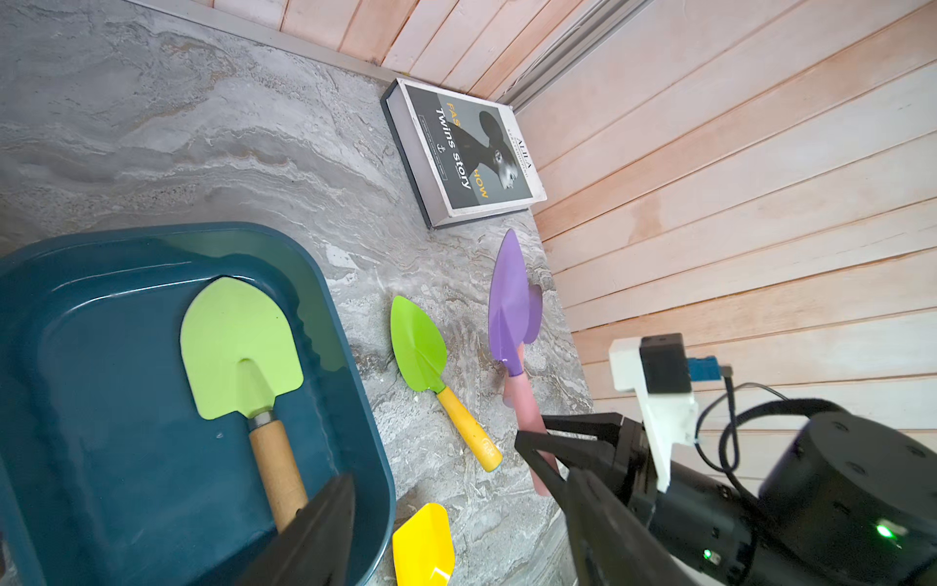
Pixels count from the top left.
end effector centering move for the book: 0.004 m left, 0.076 m up
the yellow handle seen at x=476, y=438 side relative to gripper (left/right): right
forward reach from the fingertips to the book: 0.437 m
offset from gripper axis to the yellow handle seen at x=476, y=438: 0.018 m right, 0.205 m down
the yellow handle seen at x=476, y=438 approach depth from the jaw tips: 0.198 m
